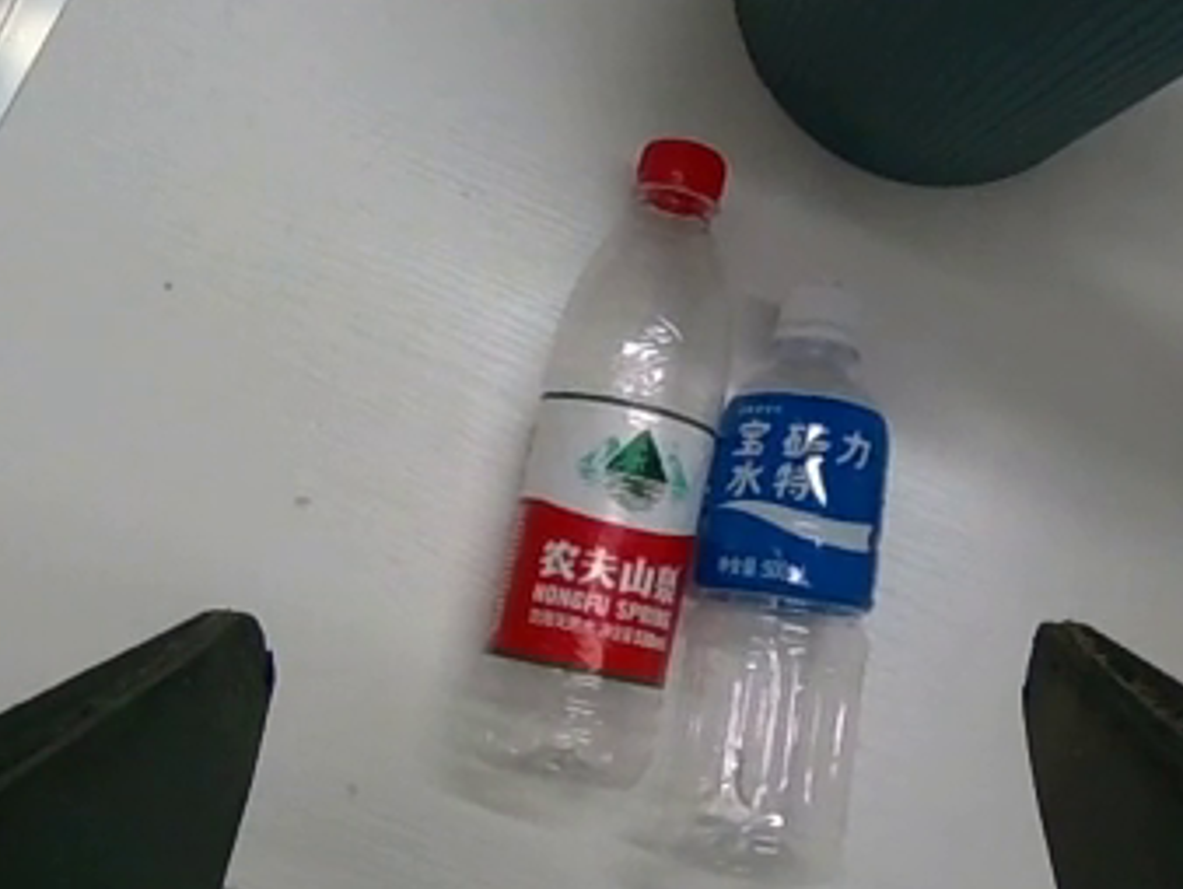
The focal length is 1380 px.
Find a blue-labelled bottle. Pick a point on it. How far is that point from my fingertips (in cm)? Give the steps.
Where the fingertips would meet: at (637, 647), depth ~ 14.9 cm
Blue-labelled bottle: at (764, 698), depth ~ 50.6 cm
Forward = object depth - fingertip depth = 50.6 - 14.9 = 35.7 cm
Right of the fingertips ~ 3.4 cm
Down from the fingertips ~ 5.9 cm
Total distance = sqrt(forward**2 + right**2 + down**2) = sqrt(35.7**2 + 3.4**2 + 5.9**2) = 36.3 cm
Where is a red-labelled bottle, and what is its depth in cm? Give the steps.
Pixel: (568, 680)
Edge pixels: (552, 773), (677, 141)
Apparent size = sqrt((677 - 552)**2 + (773 - 141)**2) = 644 px
Real size ~ 22.3 cm
Distance from the camera = focal length * real size / apparent size = 1380 * 22.3 / 644 = 47.8 cm
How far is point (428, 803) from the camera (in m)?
0.492
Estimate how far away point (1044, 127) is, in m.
0.463
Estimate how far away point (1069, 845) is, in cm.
13.4
